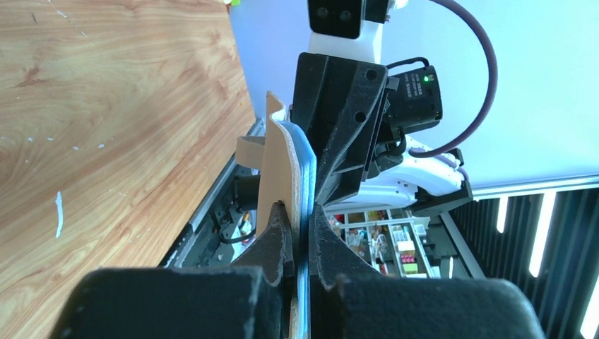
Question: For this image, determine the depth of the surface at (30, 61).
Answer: 216 millimeters

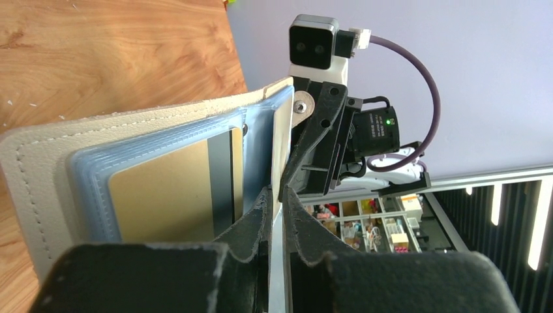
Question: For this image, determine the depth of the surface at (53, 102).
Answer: 213 millimeters

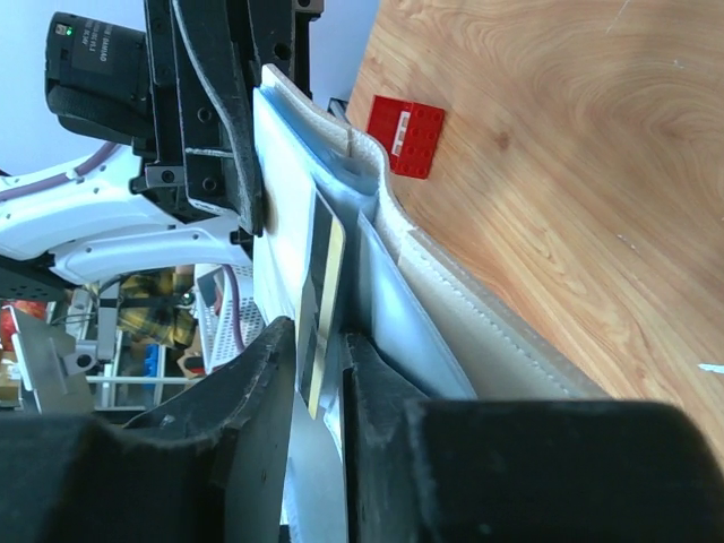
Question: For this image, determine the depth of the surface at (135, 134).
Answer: 280 millimeters

